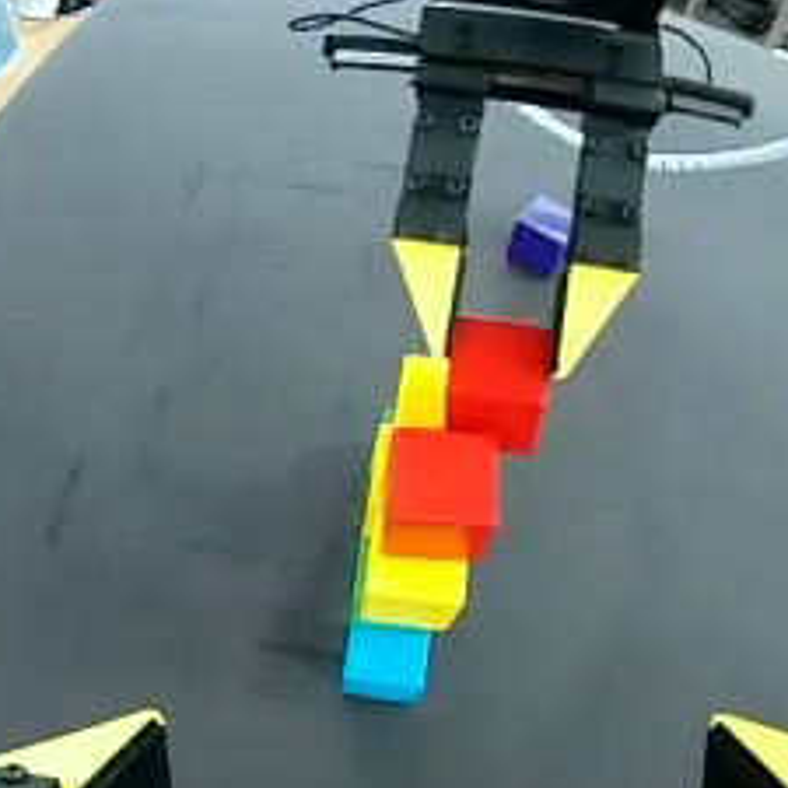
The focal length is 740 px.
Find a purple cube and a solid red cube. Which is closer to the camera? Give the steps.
Purple cube: pixel (544, 229), depth: about 39.3 cm
Solid red cube: pixel (443, 478), depth: about 21.3 cm
Comparison: 21.3 < 39.3
Answer: solid red cube
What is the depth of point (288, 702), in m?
0.285
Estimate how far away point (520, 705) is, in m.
0.298
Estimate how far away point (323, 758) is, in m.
0.276
